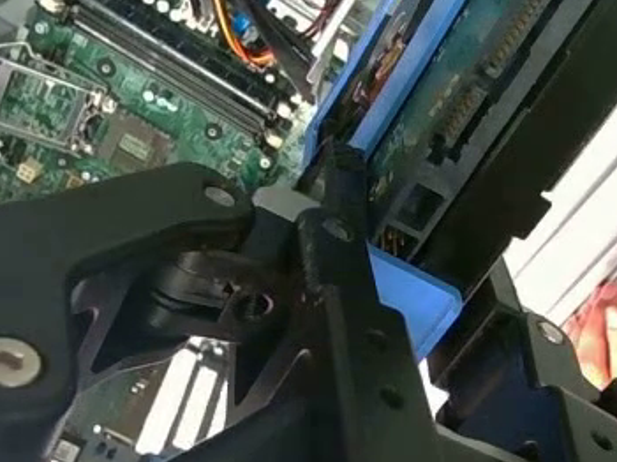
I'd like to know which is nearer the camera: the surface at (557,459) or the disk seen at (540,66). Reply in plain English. The surface at (557,459) and the disk seen at (540,66) differ in depth, and the closer of them is the surface at (557,459).
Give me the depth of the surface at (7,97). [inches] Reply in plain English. From the viewpoint of this photo, the surface at (7,97) is 18.2 inches away.
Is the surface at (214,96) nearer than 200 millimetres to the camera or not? Nope.
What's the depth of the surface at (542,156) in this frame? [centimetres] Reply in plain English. The distance between the lens and the surface at (542,156) is 11.6 centimetres.
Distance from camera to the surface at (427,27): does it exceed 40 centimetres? Nope.
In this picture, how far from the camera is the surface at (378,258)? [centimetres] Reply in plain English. In camera coordinates, the surface at (378,258) has a depth of 11.7 centimetres.
